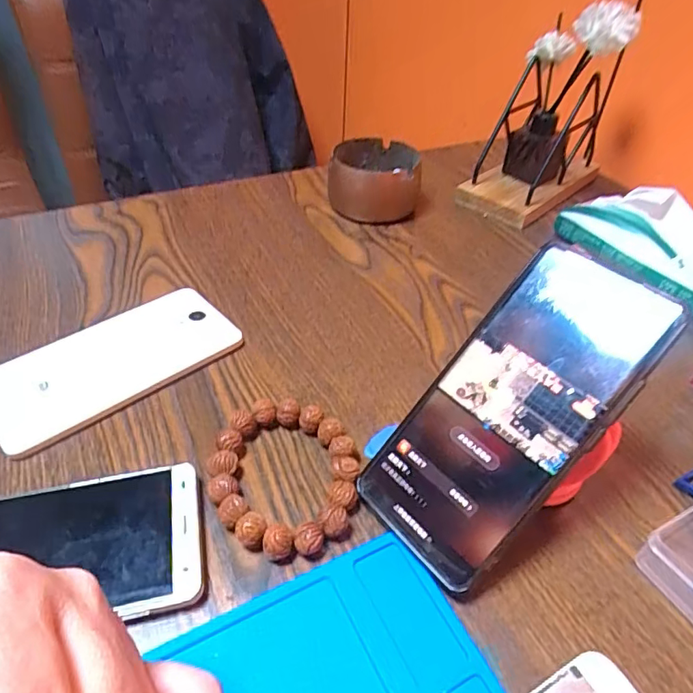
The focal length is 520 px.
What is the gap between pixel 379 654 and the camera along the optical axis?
0.728ft

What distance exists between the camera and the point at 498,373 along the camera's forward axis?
0.256m

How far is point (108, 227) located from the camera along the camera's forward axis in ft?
1.560

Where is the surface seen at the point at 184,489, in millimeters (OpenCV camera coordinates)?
(-82, 73, 265)

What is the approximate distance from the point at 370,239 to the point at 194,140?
0.626m

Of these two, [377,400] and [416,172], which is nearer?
[377,400]

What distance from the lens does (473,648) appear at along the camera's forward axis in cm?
22.4

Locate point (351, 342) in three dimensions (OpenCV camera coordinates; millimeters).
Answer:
(3, -3, 370)

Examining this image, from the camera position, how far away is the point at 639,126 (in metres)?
0.566

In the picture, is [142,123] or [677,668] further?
[142,123]

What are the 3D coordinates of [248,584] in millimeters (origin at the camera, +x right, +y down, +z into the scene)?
(-46, 110, 243)

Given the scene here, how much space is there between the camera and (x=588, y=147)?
1.862ft

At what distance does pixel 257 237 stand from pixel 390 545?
31.2cm

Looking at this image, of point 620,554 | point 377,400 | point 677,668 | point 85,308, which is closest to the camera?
point 677,668

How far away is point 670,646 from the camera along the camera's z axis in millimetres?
229

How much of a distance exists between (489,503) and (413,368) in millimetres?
126

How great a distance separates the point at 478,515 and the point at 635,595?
86mm

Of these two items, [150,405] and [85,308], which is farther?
[85,308]

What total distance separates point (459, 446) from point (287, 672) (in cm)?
12.3

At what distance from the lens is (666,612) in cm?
24.0

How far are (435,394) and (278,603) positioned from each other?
123 mm

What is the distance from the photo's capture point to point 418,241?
468mm

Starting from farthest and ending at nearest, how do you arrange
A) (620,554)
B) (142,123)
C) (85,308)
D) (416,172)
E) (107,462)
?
(142,123) → (416,172) → (85,308) → (107,462) → (620,554)
